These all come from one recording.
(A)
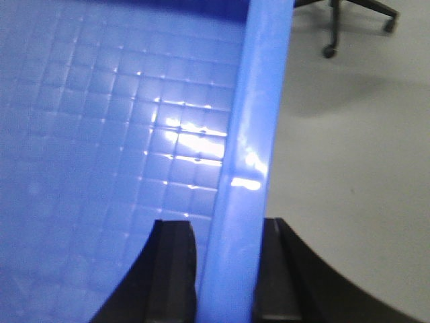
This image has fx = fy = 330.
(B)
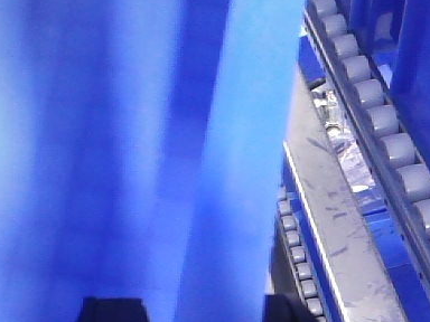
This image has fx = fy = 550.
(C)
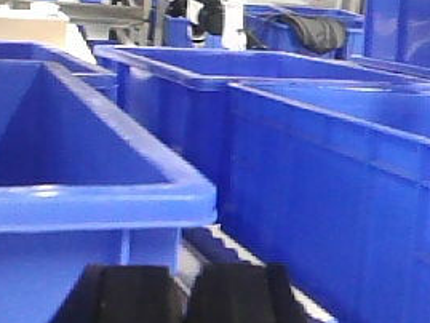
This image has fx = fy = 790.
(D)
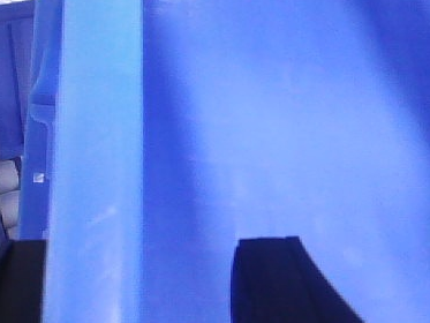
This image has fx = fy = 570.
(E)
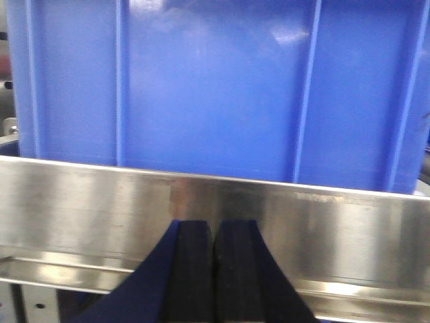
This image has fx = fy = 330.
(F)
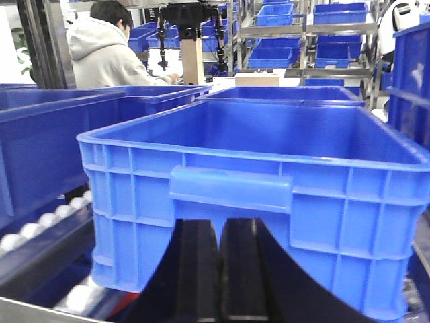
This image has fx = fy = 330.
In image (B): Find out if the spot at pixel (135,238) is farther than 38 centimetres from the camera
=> nope
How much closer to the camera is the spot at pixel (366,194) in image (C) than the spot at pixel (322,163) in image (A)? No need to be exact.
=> 64 centimetres
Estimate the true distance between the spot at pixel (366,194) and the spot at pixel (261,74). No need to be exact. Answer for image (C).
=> 62 centimetres
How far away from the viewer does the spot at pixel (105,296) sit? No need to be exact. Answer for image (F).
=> 38 centimetres
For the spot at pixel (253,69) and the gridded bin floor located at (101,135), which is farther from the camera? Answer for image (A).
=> the gridded bin floor located at (101,135)
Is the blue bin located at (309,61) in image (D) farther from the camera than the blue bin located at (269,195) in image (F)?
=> yep
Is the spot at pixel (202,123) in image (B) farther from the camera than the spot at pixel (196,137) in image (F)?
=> nope
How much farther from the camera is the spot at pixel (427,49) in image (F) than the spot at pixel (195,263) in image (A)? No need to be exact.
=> 61 centimetres
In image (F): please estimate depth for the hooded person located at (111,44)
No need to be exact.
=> 141 centimetres
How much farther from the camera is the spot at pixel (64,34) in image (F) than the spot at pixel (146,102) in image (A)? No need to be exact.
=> 68 centimetres
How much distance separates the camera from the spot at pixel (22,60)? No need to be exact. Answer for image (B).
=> 28 centimetres
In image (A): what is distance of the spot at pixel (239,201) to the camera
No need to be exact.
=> 13 centimetres
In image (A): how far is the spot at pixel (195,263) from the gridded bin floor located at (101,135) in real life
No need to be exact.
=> 19 centimetres
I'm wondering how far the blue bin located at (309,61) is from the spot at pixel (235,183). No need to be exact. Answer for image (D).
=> 9 centimetres
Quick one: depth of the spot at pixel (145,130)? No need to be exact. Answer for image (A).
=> 27 centimetres
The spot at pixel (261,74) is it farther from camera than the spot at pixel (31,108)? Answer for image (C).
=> yep
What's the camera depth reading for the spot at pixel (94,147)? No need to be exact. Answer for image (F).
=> 31 centimetres
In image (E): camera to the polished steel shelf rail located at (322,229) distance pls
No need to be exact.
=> 22 centimetres
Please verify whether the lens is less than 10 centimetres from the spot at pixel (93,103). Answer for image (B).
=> nope
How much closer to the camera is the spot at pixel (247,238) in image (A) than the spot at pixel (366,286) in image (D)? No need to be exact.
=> 18 centimetres
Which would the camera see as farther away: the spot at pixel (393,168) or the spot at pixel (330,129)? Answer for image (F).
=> the spot at pixel (330,129)
